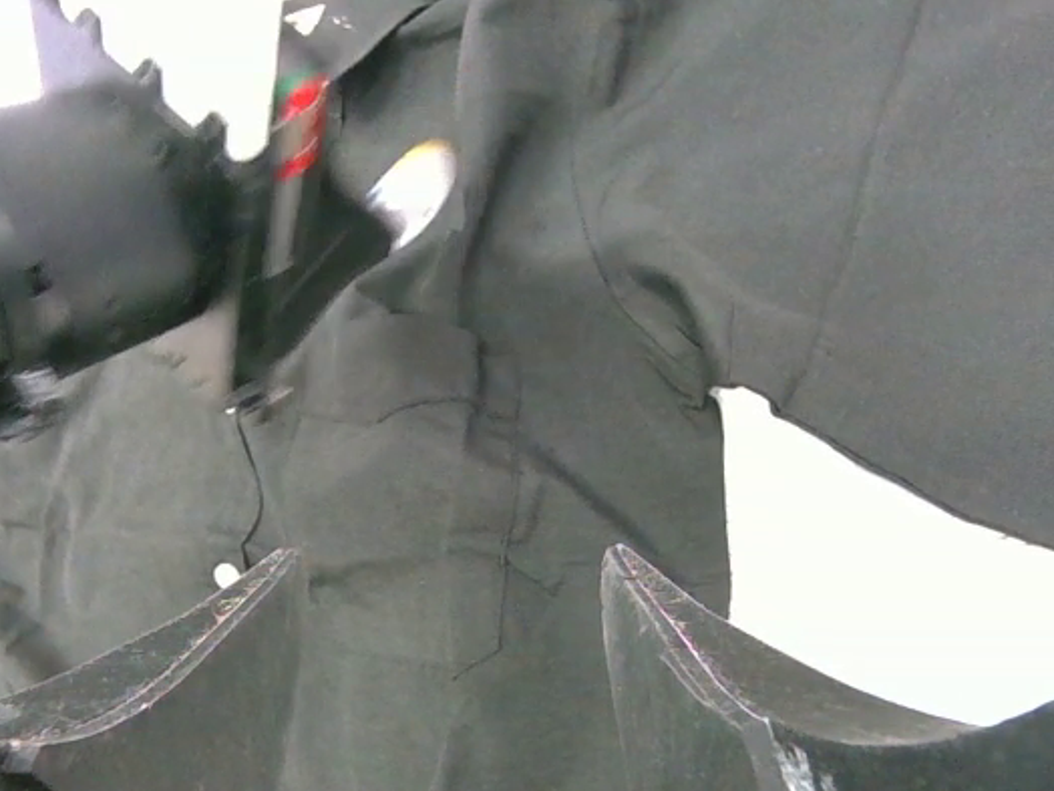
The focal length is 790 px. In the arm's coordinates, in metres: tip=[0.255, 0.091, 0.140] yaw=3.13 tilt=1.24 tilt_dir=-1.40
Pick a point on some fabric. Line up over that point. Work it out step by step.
Fabric: pixel (829, 196)
Where the gripper would land: (646, 630)
Offset right in the picture ≈ 0.074 m
Offset up in the picture ≈ 0.136 m
Picture right, in the arm's axes = (cos(yaw), sin(yaw)) = (cos(3.13), sin(3.13)) = (-1.000, 0.012)
Picture up, in the arm's axes = (-sin(yaw), cos(yaw)) = (-0.012, -1.000)
Move = offset right × picture right + offset up × picture up = 0.074 × (-1.000, 0.012) + 0.136 × (-0.012, -1.000) = (-0.076, -0.135) m
Goal = tip + move = (0.255, 0.091) + (-0.076, -0.135) = (0.179, -0.044) m
Length of the move = √((-0.076)² + (-0.135)²) = 0.155 m
Lined up to begin with (within 0.02 m)? 0.155 ≥ 0.02, so no
